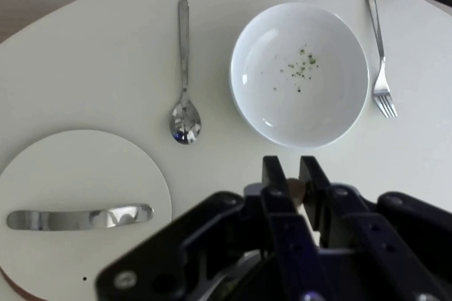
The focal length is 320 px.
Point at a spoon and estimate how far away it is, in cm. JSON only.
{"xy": [185, 122], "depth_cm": 40.0}
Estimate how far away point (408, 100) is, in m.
0.48
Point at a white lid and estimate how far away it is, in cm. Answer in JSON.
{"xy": [76, 172], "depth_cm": 38.9}
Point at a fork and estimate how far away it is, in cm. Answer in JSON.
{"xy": [381, 84], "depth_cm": 47.1}
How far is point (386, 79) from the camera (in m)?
0.48
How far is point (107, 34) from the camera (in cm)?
40.4
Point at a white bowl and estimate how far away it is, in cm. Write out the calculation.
Location: (254, 102)
Opposite edges: (248, 24), (350, 127)
Apparent size = sqrt((350 - 248)**2 + (127 - 24)**2) = 145 px
Actual size ~ 18.0 cm
Distance from the camera = focal length * actual size / apparent size = 320 * 18.0 / 145 = 39.7 cm
